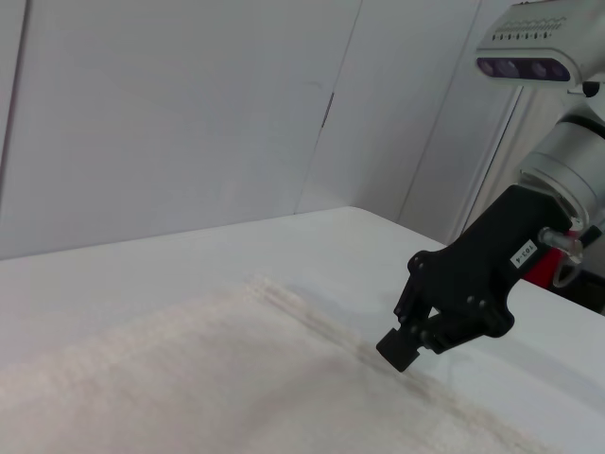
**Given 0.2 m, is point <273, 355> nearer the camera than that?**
No

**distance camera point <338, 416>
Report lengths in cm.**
Looks like 32.8 cm.

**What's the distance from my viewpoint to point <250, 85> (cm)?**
57.1 cm.

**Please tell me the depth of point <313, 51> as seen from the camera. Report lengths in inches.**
The depth is 25.2 in.

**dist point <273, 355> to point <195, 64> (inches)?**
Just about 10.5 in.

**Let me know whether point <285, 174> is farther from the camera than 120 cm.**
No

